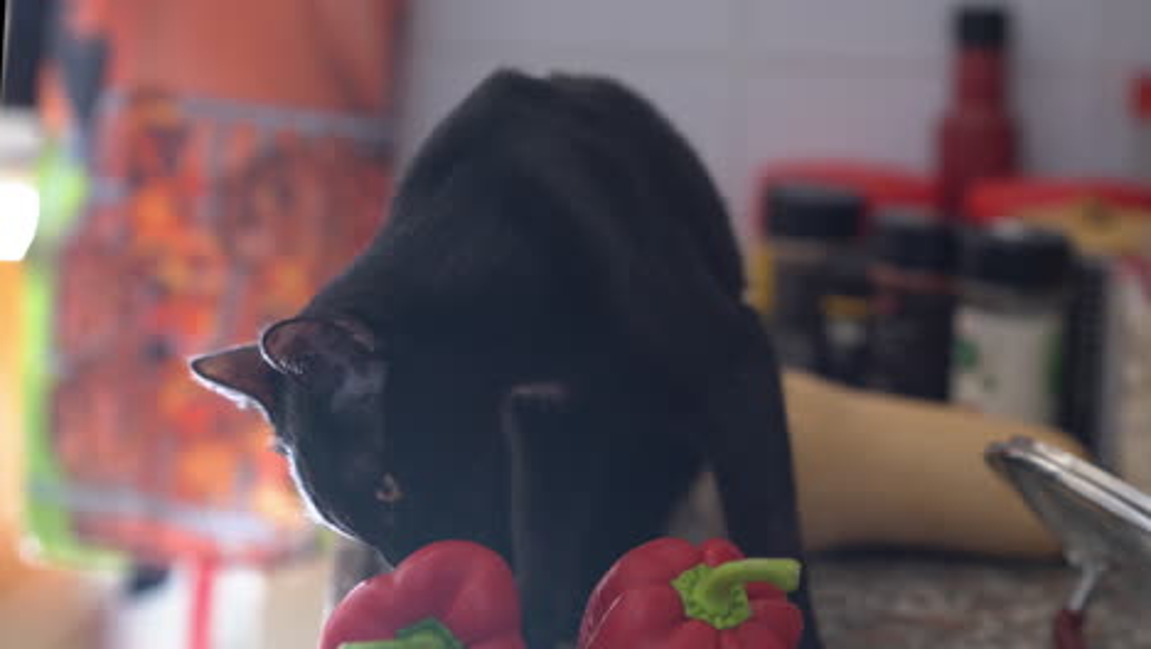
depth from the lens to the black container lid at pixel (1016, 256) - 111.8 cm
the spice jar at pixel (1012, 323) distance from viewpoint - 114.3 cm
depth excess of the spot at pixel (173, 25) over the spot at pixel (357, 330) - 30.4 cm
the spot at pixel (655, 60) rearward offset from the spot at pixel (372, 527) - 15.0 cm
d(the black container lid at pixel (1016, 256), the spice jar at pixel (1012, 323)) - 4.5 cm
